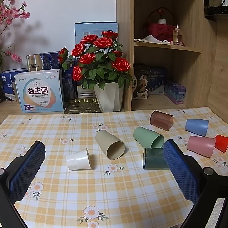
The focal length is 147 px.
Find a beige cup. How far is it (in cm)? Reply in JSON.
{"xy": [109, 145], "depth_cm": 43.0}
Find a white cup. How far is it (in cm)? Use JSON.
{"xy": [78, 159], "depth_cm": 39.2}
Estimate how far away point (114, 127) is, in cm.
63.9
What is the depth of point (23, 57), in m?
0.958
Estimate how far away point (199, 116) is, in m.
0.690
